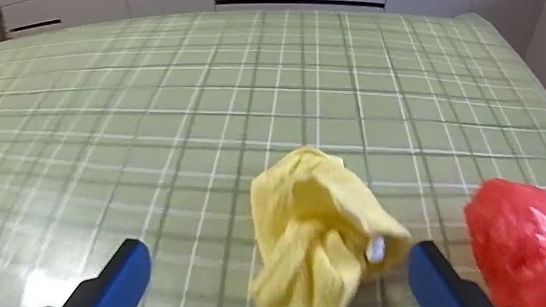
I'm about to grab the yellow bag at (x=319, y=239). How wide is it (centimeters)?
8.0

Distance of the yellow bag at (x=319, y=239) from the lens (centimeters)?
15.8

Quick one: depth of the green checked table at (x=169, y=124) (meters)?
0.283

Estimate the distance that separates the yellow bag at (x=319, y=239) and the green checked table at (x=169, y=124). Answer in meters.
0.176

